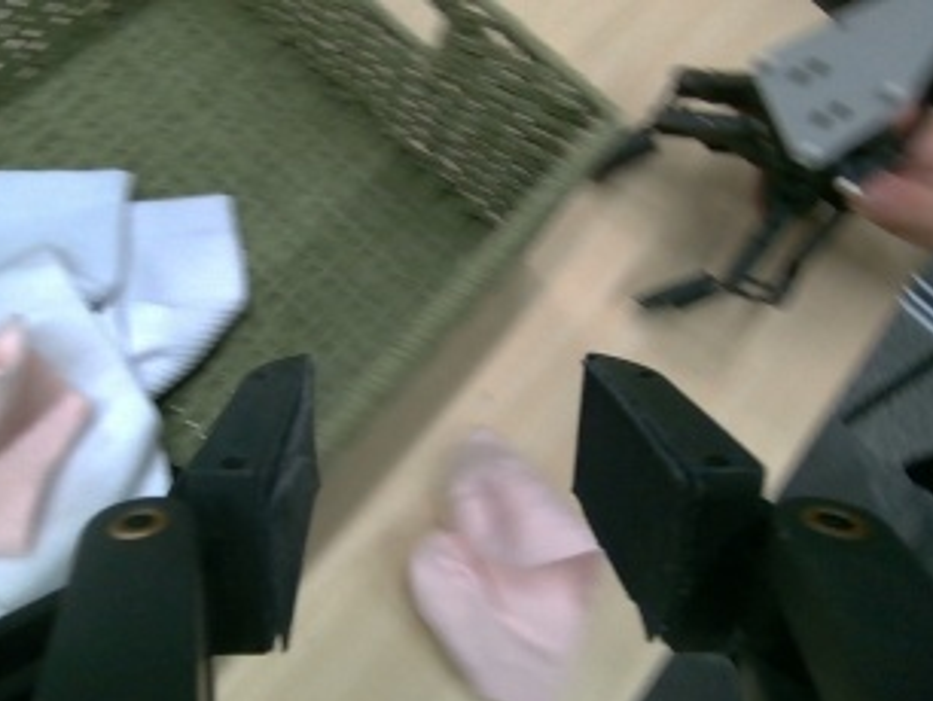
- will need to grip the pink cloth at (507,568), how wide is it
A. 8.2cm
B. 3.9cm
- A
- Is the green woven basket at (400,150) nearer the camera than the pink cloth at (507,568), or is it the reverse?
A. the pink cloth
B. the green woven basket
- A
